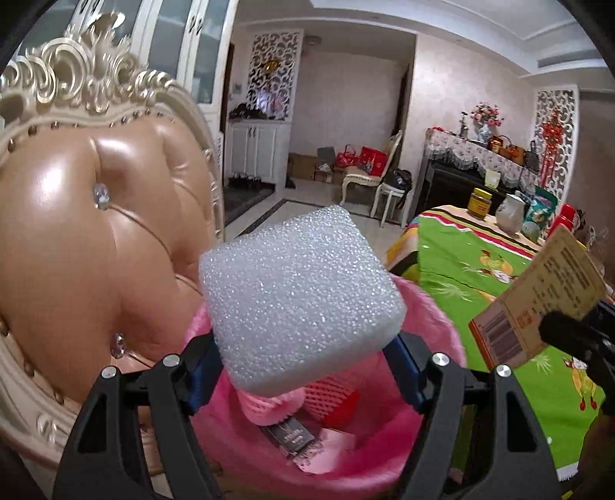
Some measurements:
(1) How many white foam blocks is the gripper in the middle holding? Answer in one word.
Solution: One
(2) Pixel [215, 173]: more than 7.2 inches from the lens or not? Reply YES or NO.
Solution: YES
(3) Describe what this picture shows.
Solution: A black gripper holds a white foam block over a pink-lined bin in a home, with an ornate tufted chair on the left and a table with a green cloth on the right.
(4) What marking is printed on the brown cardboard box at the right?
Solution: a barcode and text
